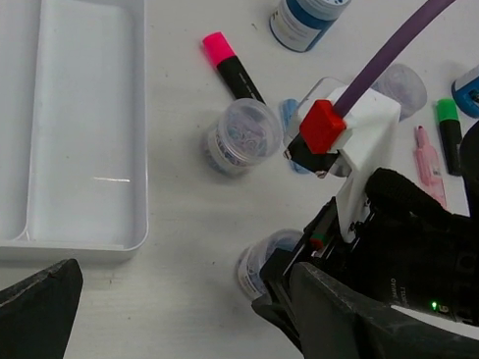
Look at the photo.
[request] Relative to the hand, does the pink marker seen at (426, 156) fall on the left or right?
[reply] right
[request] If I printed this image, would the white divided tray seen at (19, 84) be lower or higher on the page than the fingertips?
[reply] higher
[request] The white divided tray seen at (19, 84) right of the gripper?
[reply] no
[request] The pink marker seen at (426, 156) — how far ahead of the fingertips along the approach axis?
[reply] 11.0 in
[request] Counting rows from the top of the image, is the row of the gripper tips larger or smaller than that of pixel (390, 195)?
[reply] larger
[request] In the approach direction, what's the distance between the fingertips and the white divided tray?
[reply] 8.8 in
